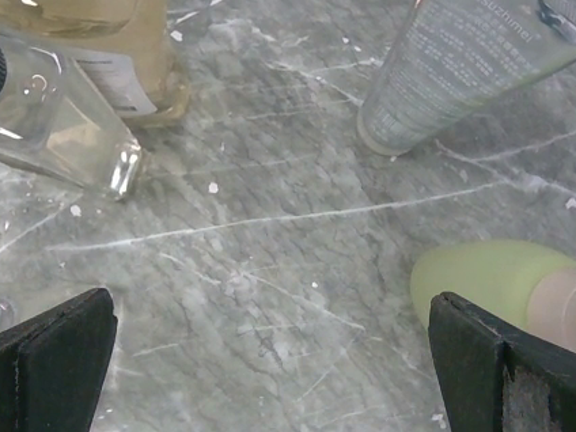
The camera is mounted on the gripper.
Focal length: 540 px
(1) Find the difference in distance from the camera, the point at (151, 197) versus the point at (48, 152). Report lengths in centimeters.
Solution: 15.3
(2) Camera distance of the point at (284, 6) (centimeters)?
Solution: 39.5
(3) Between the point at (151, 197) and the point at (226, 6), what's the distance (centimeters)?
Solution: 14.9
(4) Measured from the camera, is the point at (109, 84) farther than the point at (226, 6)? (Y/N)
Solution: N
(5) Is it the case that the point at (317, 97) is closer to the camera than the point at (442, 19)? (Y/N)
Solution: N
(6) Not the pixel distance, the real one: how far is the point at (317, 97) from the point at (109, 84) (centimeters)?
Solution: 15.6
